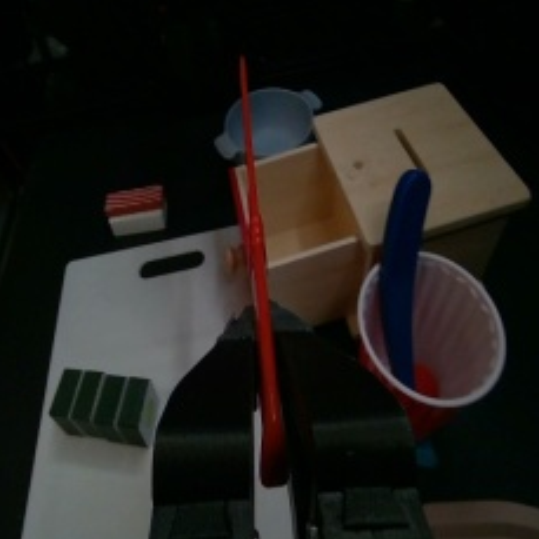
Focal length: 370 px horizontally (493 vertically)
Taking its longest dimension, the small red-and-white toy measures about 0.080 m.
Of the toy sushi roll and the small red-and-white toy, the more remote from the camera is the small red-and-white toy.
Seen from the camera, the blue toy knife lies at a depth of 0.273 m.
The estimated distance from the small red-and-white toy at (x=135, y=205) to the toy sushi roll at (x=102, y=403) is 0.211 m.
